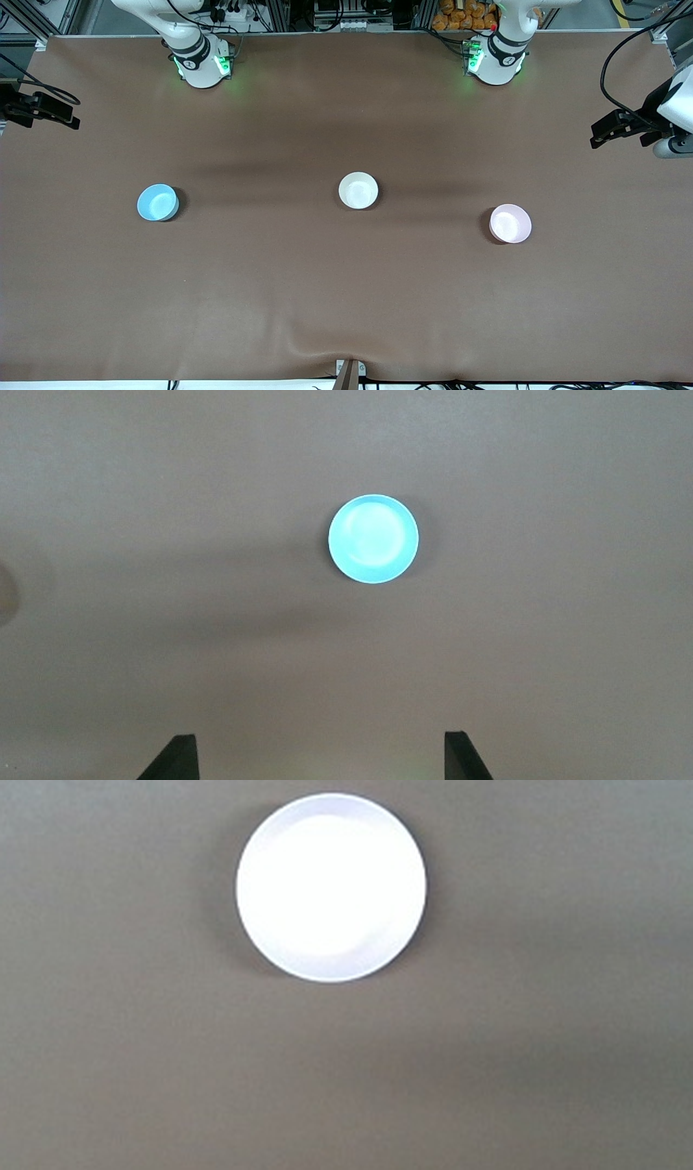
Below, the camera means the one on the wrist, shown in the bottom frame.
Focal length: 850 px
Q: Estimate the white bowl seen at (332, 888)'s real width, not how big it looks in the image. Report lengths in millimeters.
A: approx. 124 mm
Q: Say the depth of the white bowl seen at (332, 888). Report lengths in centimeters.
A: approx. 56.7 cm
